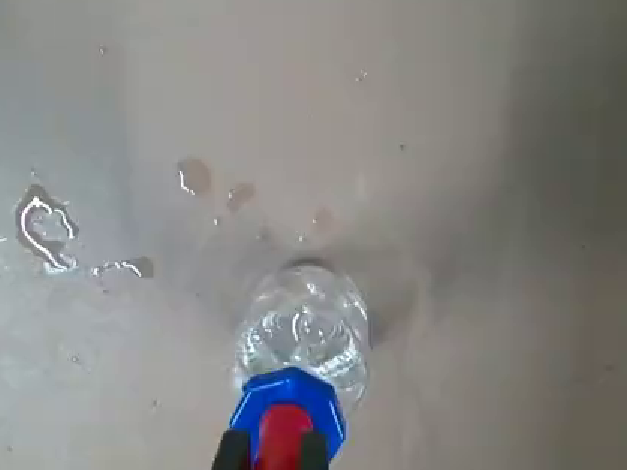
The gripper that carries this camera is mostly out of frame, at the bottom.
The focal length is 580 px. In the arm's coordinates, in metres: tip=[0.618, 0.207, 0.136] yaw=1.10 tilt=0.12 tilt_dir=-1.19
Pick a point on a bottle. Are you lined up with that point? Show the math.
Bottle: at (304, 322)
Going straight down, the gripper lands at: (277, 459)
Offset right in the image ≈ 0.002 m
Offset up in the image ≈ 0.014 m
Image right, in the arm's axes = (cos(yaw), sin(yaw)) = (cos(1.10), sin(1.10)) = (0.454, 0.891)
Image up, in the arm's axes = (-sin(yaw), cos(yaw)) = (-0.891, 0.454)
Move = offset right * image right + offset up * image up = 0.002 * (0.454, 0.891) + 0.014 * (-0.891, 0.454) = (-0.012, 0.008) m
Target = tip + move = (0.618, 0.207) + (-0.012, 0.008) = (0.606, 0.215) m
Distance to move = sqrt((-0.012)^2 + 0.008^2) = 0.014 m
Lined up (within 0.02 m)? 0.014 < 0.02, so yes
